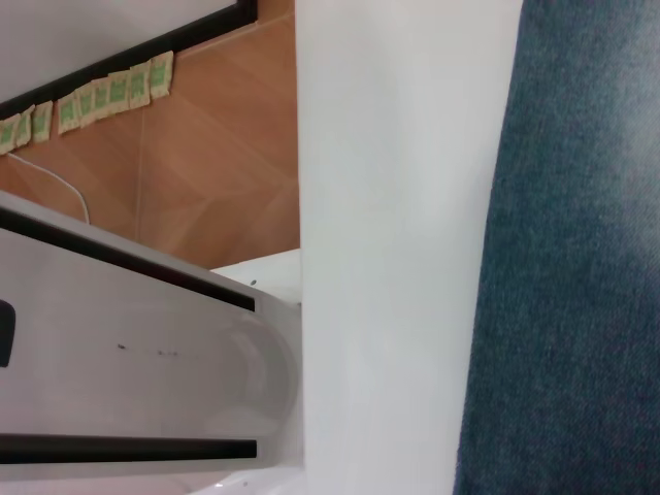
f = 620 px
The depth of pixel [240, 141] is 125.3 cm.
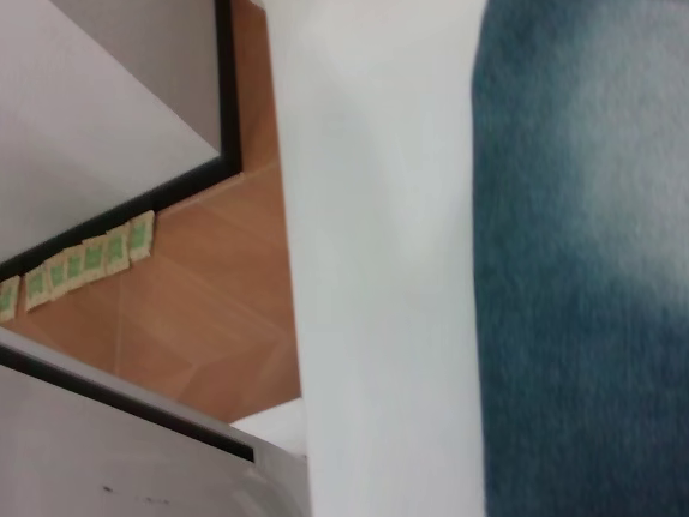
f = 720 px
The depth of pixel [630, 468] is 25.8 cm.
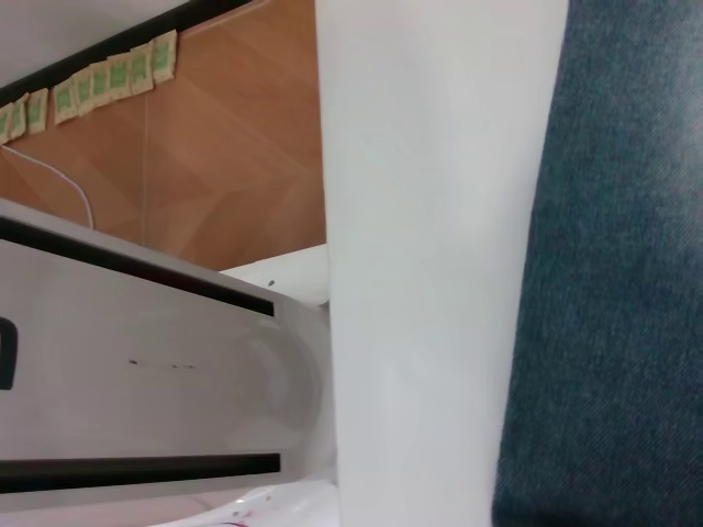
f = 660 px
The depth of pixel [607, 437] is 23.0 cm.
